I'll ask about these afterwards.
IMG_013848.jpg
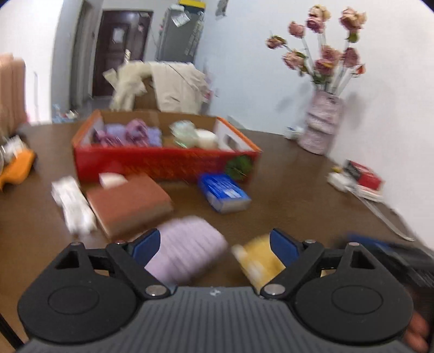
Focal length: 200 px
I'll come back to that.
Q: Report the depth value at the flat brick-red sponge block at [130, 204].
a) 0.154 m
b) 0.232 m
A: b
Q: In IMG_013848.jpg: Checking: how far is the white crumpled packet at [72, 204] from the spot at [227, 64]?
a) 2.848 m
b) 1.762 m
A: b
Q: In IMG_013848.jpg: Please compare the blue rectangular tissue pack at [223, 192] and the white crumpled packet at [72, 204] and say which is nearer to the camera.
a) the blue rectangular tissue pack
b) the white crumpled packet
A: b
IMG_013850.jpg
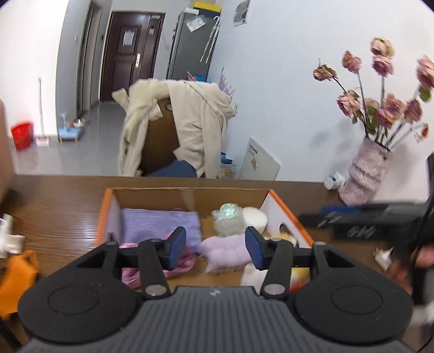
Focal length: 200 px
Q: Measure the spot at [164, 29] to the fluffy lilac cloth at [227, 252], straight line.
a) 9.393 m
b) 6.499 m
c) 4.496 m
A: c
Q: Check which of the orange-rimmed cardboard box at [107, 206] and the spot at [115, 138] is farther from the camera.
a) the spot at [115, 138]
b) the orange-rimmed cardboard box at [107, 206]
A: a
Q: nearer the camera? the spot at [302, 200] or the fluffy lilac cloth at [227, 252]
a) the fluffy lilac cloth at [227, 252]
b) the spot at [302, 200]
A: a
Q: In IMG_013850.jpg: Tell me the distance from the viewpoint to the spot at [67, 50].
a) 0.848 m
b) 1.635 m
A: b
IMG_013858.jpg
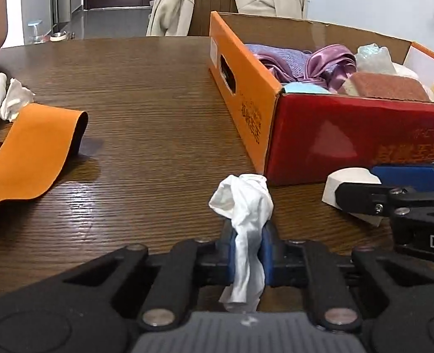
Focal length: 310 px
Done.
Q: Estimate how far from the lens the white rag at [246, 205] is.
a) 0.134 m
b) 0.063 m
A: a
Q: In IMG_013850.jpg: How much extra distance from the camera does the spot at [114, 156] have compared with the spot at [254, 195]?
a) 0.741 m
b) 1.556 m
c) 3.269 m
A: b
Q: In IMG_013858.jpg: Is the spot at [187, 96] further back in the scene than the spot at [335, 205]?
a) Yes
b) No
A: a
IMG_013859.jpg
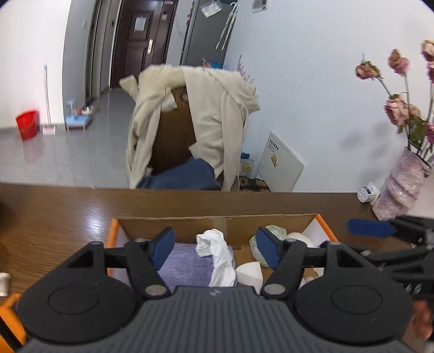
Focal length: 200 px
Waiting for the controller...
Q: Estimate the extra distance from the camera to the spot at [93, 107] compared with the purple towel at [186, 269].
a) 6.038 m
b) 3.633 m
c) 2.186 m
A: c
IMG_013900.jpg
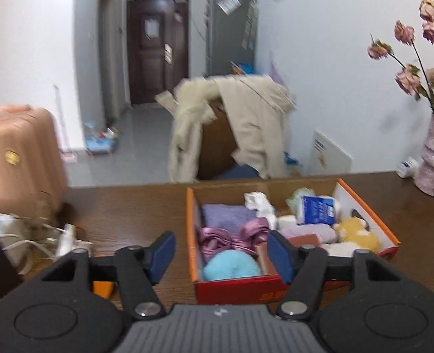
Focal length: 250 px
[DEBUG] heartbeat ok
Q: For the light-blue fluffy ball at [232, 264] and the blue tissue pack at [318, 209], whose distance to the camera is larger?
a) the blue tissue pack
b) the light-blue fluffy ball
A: a
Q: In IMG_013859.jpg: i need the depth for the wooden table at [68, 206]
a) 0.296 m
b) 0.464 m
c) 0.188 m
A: a
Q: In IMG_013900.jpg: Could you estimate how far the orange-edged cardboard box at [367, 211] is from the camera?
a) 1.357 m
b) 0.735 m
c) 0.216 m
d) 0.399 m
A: d
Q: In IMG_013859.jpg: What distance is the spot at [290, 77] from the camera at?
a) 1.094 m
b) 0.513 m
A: a
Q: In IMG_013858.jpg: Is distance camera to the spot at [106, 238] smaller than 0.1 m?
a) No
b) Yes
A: a
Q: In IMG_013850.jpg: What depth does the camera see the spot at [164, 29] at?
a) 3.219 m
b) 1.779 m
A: a
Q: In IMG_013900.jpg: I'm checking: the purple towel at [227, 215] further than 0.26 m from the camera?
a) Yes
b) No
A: a
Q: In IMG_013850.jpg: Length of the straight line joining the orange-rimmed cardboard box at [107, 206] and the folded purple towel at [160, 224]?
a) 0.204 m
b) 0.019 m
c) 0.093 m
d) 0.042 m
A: c
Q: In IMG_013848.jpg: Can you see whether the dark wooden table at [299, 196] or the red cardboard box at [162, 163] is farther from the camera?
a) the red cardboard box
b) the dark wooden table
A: b
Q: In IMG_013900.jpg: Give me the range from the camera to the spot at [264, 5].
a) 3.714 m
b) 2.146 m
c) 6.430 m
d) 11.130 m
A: b
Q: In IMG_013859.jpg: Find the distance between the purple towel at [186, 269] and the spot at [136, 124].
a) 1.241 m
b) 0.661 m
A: b
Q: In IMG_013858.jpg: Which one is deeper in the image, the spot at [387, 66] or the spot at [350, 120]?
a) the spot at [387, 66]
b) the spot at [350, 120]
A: a
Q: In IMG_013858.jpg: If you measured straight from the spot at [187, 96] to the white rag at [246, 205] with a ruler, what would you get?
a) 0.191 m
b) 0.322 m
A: a
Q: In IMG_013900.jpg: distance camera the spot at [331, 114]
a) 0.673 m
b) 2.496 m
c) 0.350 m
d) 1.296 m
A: d
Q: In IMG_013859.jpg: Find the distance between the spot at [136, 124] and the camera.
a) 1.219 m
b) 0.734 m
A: b
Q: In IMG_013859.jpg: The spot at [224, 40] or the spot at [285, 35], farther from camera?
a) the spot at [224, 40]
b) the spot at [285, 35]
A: a
